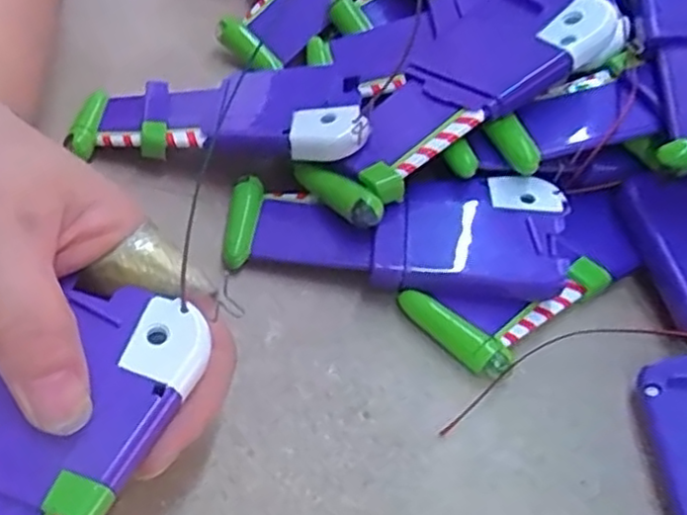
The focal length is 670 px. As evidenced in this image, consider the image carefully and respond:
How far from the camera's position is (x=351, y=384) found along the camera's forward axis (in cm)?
22.6

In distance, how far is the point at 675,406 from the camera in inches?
8.96

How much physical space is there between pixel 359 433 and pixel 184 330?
7.1 cm

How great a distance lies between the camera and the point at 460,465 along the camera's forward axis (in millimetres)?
212

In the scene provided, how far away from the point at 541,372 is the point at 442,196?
0.072 meters

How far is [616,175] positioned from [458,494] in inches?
5.68

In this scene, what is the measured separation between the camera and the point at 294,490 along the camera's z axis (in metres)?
0.194

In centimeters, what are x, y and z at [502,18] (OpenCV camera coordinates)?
(5.8, -9.1, 29.5)

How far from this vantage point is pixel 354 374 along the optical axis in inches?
9.02

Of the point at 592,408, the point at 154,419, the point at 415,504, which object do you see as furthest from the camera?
the point at 592,408

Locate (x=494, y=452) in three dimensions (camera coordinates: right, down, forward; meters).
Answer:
(0.046, 0.061, 0.217)

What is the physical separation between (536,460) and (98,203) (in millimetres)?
154

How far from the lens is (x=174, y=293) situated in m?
0.178

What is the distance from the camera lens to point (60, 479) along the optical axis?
0.142 metres

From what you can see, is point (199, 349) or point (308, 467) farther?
point (308, 467)

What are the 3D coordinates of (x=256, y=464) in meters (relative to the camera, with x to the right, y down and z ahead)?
(-0.026, 0.063, 0.197)

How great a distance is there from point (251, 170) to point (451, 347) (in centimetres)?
10.3

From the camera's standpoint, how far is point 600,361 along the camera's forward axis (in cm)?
24.4

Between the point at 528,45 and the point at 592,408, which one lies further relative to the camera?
the point at 528,45

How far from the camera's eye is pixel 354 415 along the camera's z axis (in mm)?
217

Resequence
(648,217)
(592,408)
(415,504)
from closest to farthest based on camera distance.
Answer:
1. (415,504)
2. (592,408)
3. (648,217)

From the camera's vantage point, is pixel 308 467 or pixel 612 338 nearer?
pixel 308 467
